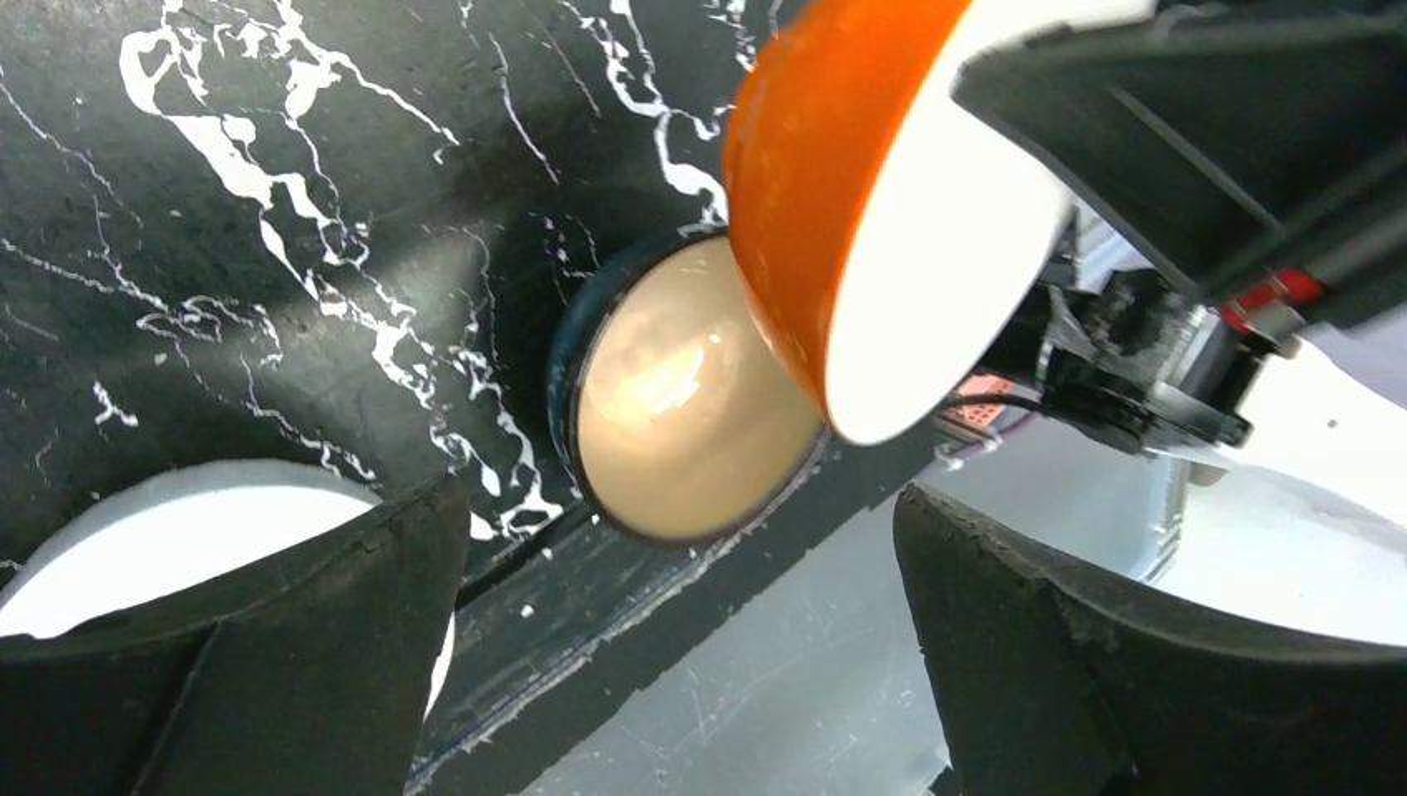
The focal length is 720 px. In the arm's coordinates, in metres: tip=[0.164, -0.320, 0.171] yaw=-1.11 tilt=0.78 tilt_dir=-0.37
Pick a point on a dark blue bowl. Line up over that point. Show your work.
Dark blue bowl: pixel (603, 294)
Spot straight below the gripper: (442, 328)
Offset right in the picture: about 0.034 m
Offset up in the picture: about 0.020 m
Picture right, in the arm's axes = (cos(yaw), sin(yaw)) = (cos(-1.11), sin(-1.11)) = (0.445, -0.896)
Picture up, in the arm's axes = (-sin(yaw), cos(yaw)) = (0.896, 0.445)
Move = offset right * picture right + offset up * picture up = 0.034 * (0.445, -0.896) + 0.020 * (0.896, 0.445) = (0.033, -0.022) m
New position = tip + move = (0.164, -0.320) + (0.033, -0.022) = (0.197, -0.342) m
Length of the move = sqrt(0.033^2 + (-0.022)^2) = 0.040 m
Already lined up (within 0.02 m)? 0.040 >= 0.02, so no
